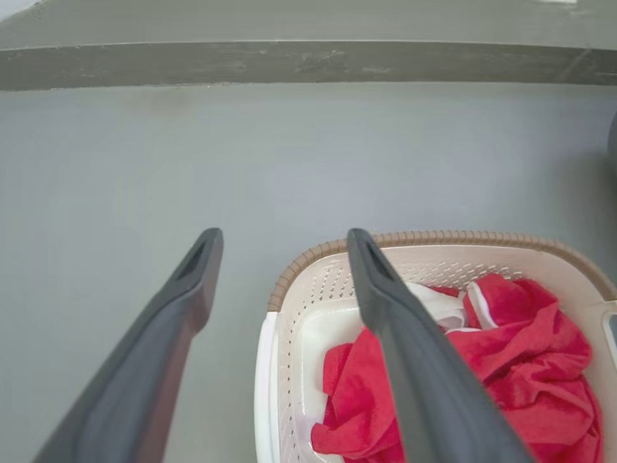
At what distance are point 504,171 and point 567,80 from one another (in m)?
0.253

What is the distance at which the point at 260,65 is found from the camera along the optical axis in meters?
0.464

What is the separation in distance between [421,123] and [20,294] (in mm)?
589

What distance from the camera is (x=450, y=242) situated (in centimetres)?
27.0

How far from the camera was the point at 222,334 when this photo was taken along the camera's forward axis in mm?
342

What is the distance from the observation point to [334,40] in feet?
1.460

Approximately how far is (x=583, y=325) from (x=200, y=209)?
40.5 centimetres

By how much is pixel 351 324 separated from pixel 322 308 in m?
0.036

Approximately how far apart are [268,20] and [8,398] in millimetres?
582

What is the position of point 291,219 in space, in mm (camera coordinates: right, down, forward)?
(-22, -16, 404)

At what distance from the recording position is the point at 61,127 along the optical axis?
0.426 metres

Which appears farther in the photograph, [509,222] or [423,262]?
[509,222]

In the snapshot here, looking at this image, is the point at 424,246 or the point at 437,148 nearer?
the point at 424,246

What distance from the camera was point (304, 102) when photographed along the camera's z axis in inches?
19.09

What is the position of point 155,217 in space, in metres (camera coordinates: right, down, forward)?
(-0.198, -0.018, 0.387)

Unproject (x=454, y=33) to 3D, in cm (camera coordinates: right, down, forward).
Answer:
(21.8, -29.7, 47.5)

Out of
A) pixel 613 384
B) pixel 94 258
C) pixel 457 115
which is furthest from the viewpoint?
pixel 457 115

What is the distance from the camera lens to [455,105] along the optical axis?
0.509 m

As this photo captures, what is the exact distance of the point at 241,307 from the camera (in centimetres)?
35.4

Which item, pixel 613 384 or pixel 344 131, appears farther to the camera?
pixel 344 131

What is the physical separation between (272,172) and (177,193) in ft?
0.432

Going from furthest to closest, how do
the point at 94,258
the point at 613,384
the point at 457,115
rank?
the point at 457,115 → the point at 94,258 → the point at 613,384

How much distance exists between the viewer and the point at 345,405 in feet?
0.986
